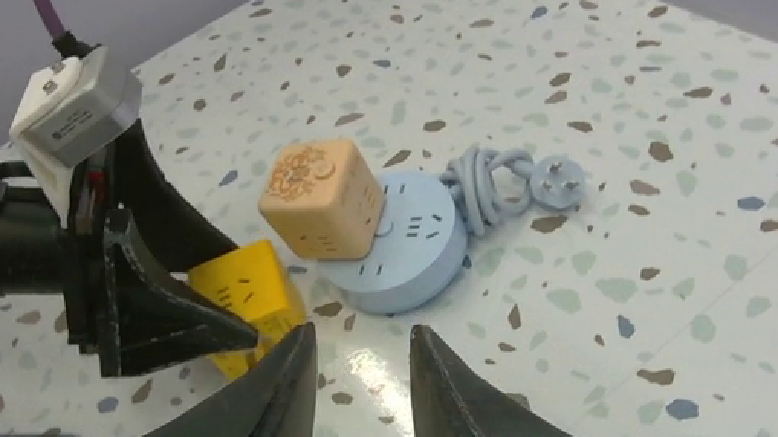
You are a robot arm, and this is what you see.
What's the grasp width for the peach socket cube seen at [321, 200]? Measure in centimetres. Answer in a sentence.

Measured across, the peach socket cube seen at [321, 200] comes to 8.1 cm.

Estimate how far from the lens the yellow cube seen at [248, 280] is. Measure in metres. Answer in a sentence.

The yellow cube seen at [248, 280] appears at a camera distance of 0.365 m.

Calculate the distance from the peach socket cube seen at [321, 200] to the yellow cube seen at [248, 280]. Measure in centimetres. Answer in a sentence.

The real-world distance between the peach socket cube seen at [321, 200] and the yellow cube seen at [248, 280] is approximately 6.7 cm.

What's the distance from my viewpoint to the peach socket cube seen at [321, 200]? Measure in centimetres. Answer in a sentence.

Along the camera's viewing axis, the peach socket cube seen at [321, 200] is 35.0 cm out.

